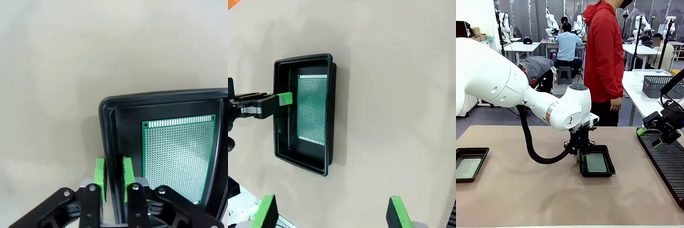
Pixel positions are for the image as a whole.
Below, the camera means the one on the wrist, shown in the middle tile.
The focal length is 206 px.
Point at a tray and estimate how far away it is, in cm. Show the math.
Pixel: (303, 158)
Endpoints: (301, 166), (305, 55)
Size in the image = sqrt((305 - 301)**2 + (166 - 55)**2) = 111 px
Actual size ~ 18.9 cm
Distance = focal length * actual size / size in the image = 206 * 18.9 / 111 = 35.1 cm
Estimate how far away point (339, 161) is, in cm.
34.1
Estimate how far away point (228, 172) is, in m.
0.707
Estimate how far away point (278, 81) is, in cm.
36.6
